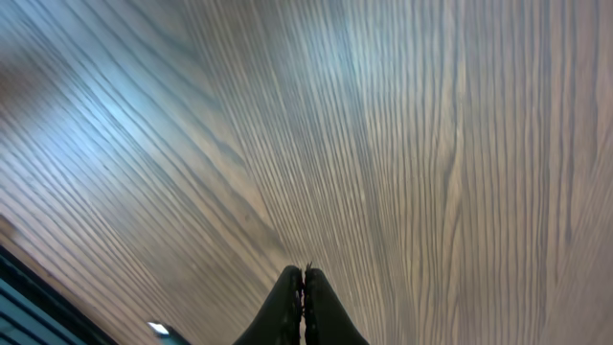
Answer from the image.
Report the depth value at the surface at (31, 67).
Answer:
17.8 cm.
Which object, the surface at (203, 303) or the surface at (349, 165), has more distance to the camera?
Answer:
The surface at (203, 303).
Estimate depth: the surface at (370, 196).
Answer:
25.9 cm.
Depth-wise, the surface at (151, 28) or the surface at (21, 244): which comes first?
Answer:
The surface at (151, 28).
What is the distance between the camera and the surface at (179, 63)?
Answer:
18.6 cm.
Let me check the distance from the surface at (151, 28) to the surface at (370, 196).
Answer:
19.2 cm.
